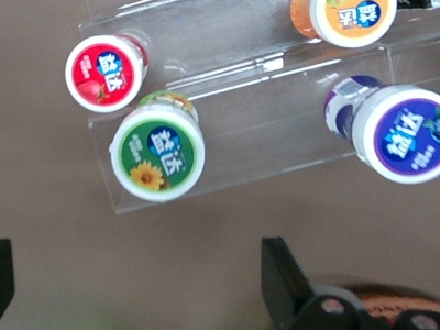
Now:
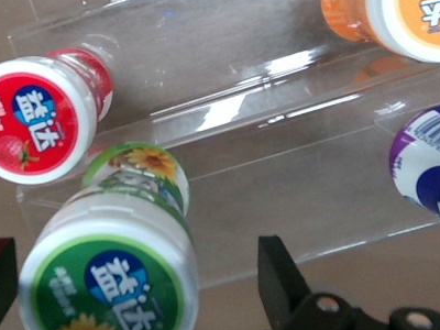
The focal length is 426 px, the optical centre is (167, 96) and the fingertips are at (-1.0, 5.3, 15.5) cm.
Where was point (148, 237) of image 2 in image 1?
[180, 120]
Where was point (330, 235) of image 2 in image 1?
[286, 159]
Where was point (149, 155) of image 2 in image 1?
[176, 97]
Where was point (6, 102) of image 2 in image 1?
[92, 60]
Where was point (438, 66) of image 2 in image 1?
[354, 52]
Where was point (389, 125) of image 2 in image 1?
[326, 88]
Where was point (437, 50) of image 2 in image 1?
[347, 39]
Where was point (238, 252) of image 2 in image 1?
[227, 167]
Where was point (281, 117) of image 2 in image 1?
[257, 80]
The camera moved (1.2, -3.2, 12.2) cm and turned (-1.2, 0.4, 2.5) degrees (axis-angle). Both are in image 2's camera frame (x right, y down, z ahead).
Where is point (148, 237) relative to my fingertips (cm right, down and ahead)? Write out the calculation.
In image 1: (180, 120)
Lens distortion: small
Corrected for the turn = (180, 120) rotated by (1.2, -0.4, -2.5) degrees = (178, 111)
Parallax in y = 111 - 237 = -126 px
Pixels from centre = 111 - 96 = 15 px
Depth = (focal length · move down - pixels from centre · move ahead) / parallax = (426 · (-3.2) - 15 · 12.2) / (-126) = (-1363.2 - 183) / (-126) = -1546.2 / (-126) = 12.3 cm
Right of the camera = (x - centre x) · depth / focal length = (148 - 167) · 12.3 / 426 = -0.5 cm
Down from the camera = (y - centre y) · depth / focal length = (237 - 96) · 12.3 / 426 = 4.1 cm
Offset = (right, down, depth) - fingertips = (-0.5, 4.1, 12.3) - (-1.0, 5.3, 15.5) = (0.5, -1.2, -3.2) cm
Between the fingers? maybe
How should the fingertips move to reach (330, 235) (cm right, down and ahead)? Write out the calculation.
In image 1: (286, 159)
Lens distortion: small
Corrected for the turn = (286, 159) rotated by (1.2, -0.4, -2.5) degrees = (285, 145)
Parallax in y = 145 - 235 = -90 px
Pixels from centre = 145 - 96 = 49 px
Depth = (focal length · move down - pixels from centre · move ahead) / parallax = (426 · (-3.2) - 49 · 12.2) / (-90) = (-1363.2 - 597.8) / (-90) = -1961 / (-90) = 21.8 cm
Right of the camera = (x - centre x) · depth / focal length = (330 - 167) · 21.8 / 426 = 8.3 cm
Down from the camera = (y - centre y) · depth / focal length = (235 - 96) · 21.8 / 426 = 7.1 cm
Offset = (right, down, depth) - fingertips = (8.3, 7.1, 21.8) - (-1.0, 5.3, 15.5) = (9.3, 1.8, 6.3) cm
Between the fingers? no
